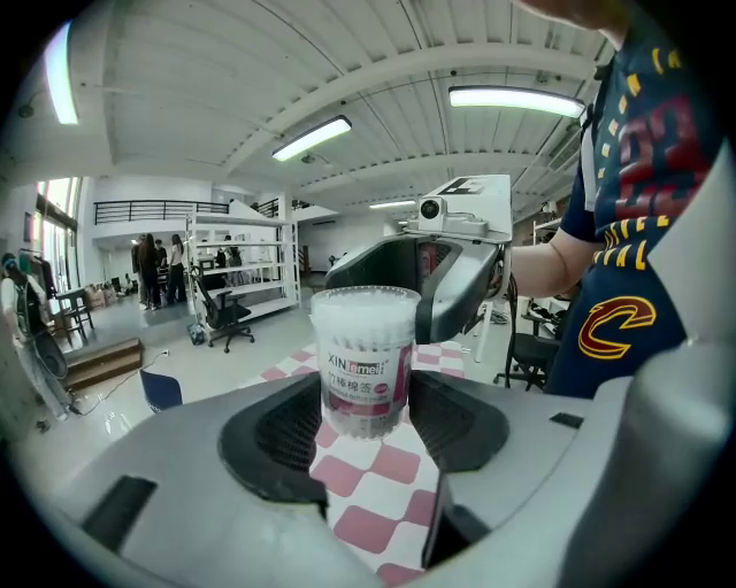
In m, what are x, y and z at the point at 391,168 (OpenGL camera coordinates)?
(0.500, 2.385, -2.947)

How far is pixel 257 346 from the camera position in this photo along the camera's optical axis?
82.69 inches

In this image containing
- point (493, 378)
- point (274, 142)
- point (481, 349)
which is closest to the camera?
point (493, 378)

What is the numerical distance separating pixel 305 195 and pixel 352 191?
127.6cm

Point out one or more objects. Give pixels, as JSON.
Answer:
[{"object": "clear flat lid", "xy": [365, 298]}]

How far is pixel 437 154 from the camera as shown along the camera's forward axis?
2434 millimetres

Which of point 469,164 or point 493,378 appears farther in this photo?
point 469,164

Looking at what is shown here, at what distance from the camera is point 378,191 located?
440.9 centimetres

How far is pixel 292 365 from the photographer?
1.867 feet

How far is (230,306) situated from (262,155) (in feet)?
8.369

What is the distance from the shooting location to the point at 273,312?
11.231 feet

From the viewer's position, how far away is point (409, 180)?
3.695 metres

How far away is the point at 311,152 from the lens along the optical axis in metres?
2.402

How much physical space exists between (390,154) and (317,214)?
3603 millimetres

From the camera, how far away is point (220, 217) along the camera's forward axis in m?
2.133

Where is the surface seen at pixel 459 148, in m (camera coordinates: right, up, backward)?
(1.517, 2.309, -2.143)

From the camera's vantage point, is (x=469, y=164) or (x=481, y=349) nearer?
(x=481, y=349)

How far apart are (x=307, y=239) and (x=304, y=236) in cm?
19.6
